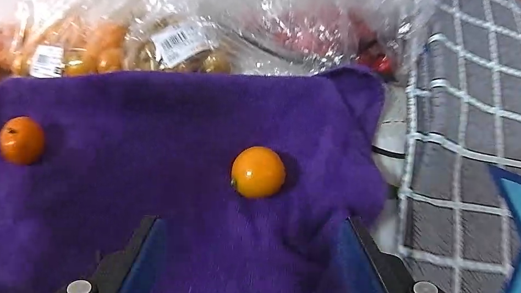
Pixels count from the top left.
gripper aperture needed for the small orange at pixel (259, 169)? A rough figure will do. Write numbers in words.
Answer:
Three centimetres
Estimate how far from the lens the small orange at pixel (259, 169) is. A rough figure will do. Write numbers in words.
Answer:
Twenty-one centimetres
